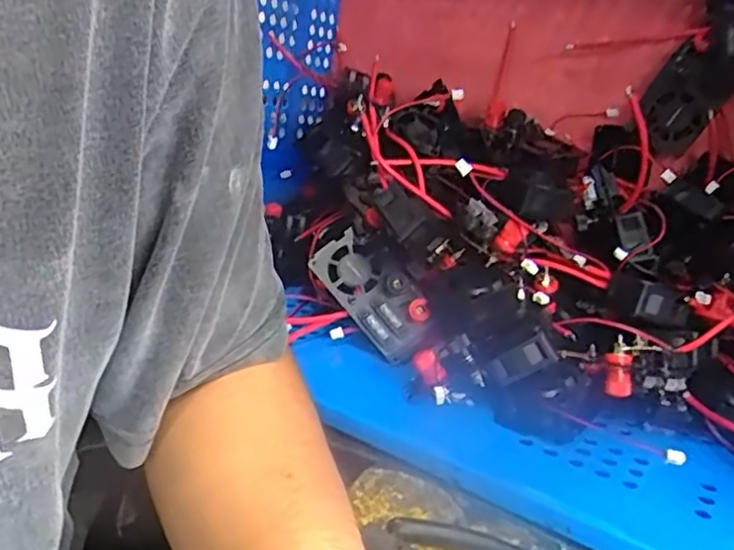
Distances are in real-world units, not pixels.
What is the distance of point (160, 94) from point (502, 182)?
0.338 metres

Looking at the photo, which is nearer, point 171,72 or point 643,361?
point 171,72

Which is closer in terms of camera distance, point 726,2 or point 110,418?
point 110,418

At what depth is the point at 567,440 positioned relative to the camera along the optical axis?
380mm

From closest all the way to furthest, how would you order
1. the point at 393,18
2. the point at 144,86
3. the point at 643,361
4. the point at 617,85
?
the point at 144,86 → the point at 643,361 → the point at 617,85 → the point at 393,18

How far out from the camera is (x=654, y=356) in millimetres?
381

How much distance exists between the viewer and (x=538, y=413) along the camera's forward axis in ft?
1.280

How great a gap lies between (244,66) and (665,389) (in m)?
0.305

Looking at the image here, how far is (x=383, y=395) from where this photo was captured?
413mm

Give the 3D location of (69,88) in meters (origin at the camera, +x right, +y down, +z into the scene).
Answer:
(-0.087, -0.055, 0.192)

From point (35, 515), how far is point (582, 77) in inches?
21.53

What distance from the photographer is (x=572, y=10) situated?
55.6 centimetres

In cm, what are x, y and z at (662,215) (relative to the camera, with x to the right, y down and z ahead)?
(20.3, -4.1, 45.0)

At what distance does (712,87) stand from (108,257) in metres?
0.459

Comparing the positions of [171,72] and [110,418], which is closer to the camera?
[171,72]

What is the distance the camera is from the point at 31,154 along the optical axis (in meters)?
0.195

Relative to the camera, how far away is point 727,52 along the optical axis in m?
0.474

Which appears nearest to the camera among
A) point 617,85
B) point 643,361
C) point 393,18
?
point 643,361

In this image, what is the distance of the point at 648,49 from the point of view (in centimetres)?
52.4

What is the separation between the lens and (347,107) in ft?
1.740

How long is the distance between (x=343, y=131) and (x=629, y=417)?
29.9cm

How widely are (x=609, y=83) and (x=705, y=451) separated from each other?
31.9 centimetres

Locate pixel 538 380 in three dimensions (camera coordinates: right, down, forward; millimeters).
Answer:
(104, 64, 397)
